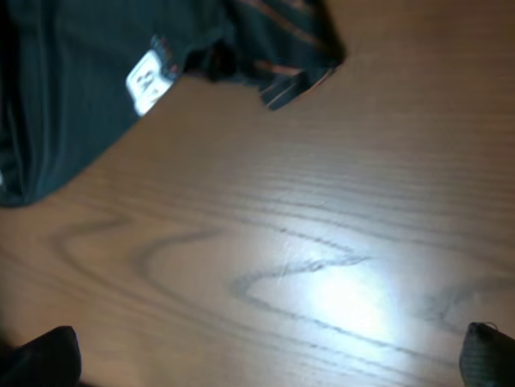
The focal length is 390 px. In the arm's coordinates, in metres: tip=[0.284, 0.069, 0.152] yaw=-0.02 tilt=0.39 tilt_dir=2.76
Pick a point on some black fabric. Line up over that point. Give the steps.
Black fabric: at (35, 59)
Spot straight below the gripper: (364, 197)
Offset right in the picture: about -0.265 m
Offset up in the picture: about 0.091 m
Picture right, in the arm's axes = (cos(yaw), sin(yaw)) = (cos(-0.02), sin(-0.02)) = (1.000, -0.020)
Picture up, in the arm's axes = (-sin(yaw), cos(yaw)) = (0.020, 1.000)
Move = offset right * picture right + offset up * picture up = -0.265 * (1.000, -0.020) + 0.091 * (0.020, 1.000) = (-0.263, 0.096) m
New position = tip + move = (0.284, 0.069) + (-0.263, 0.096) = (0.021, 0.165) m
Distance to move = sqrt((-0.263)^2 + 0.096^2) = 0.280 m
Lined up before the move (within 0.02 m)? 0.280 >= 0.02, so no
